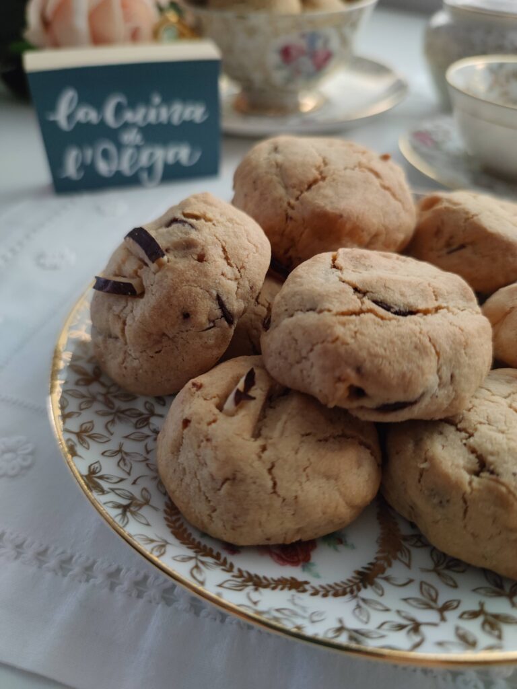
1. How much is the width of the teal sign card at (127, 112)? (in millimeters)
76 mm
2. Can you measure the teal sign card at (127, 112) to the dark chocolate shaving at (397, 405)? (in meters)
0.204 m
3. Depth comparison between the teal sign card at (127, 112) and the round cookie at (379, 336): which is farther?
the teal sign card
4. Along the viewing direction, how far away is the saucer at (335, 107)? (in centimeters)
46.1 cm
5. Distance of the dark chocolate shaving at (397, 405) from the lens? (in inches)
9.2 in
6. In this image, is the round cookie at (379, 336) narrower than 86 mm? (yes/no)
yes
